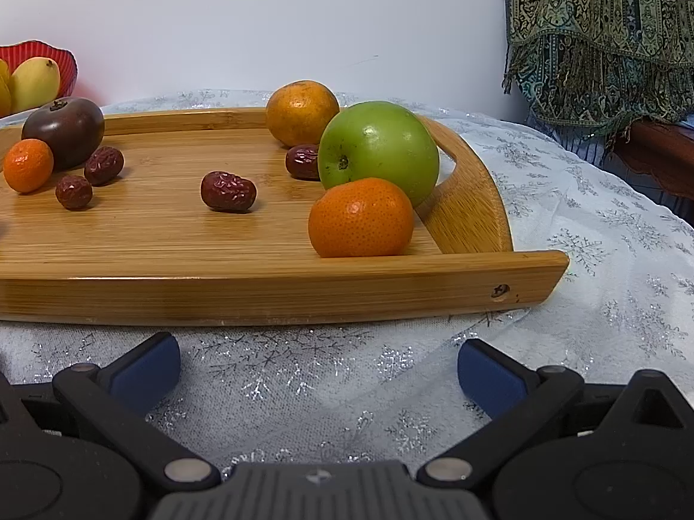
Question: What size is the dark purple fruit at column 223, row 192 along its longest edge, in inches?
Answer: 1.1 inches

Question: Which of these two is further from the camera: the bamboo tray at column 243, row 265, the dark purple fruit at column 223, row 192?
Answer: the dark purple fruit

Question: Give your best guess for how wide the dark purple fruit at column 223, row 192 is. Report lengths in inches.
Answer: 0.8 inches

